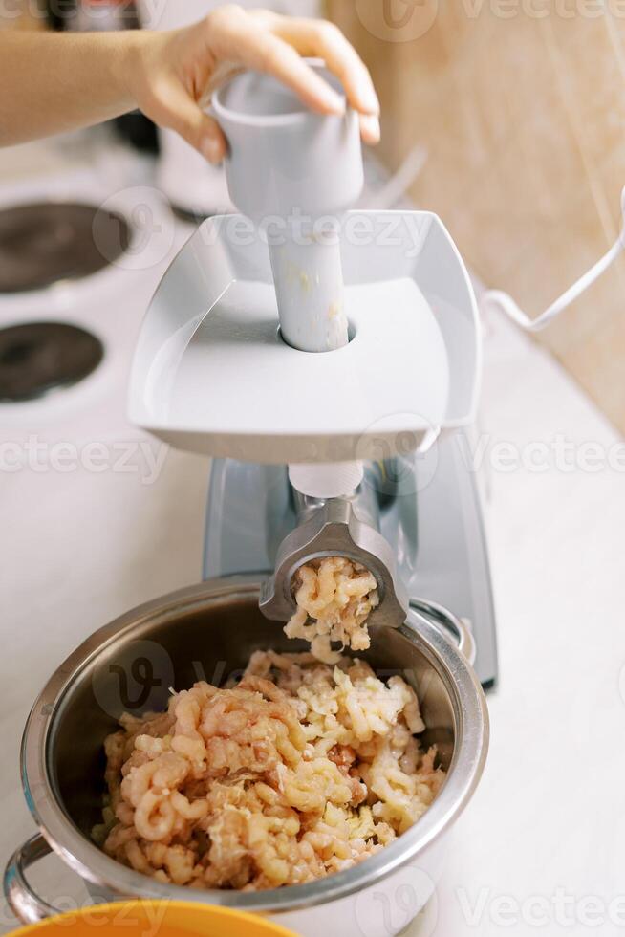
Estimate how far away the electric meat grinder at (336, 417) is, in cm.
51.4
